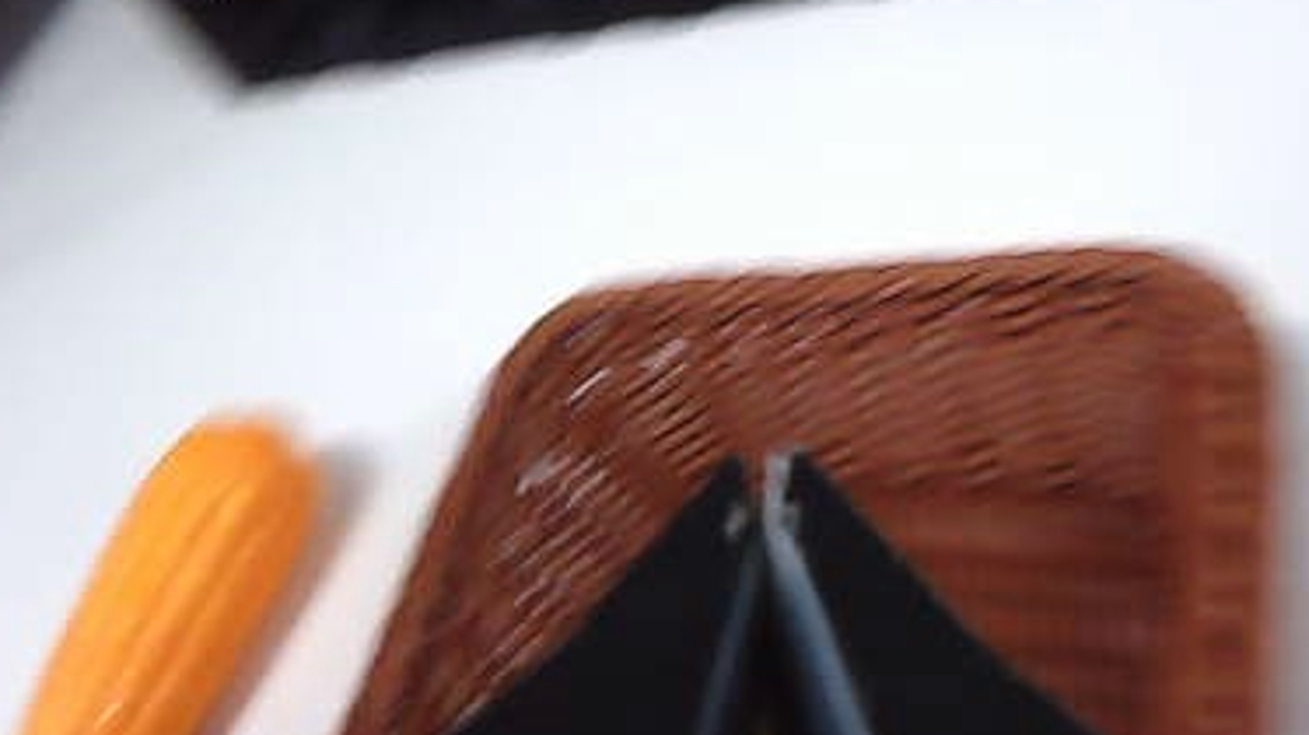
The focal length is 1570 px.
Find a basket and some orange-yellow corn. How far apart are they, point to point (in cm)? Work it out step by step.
Basket: at (915, 481), depth ≈ 40.2 cm
Orange-yellow corn: at (162, 607), depth ≈ 43.1 cm
Offset across the image ≈ 20.6 cm
Depth offset = 43.1 - 40.2 = 2.9 cm
Total distance = sqrt(offset across the image^2 + depth offset^2) = sqrt(20.6^2 + 2.9^2) = 20.8 cm
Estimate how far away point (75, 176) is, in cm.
72.3
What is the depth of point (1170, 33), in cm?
50.1
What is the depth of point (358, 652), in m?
0.448
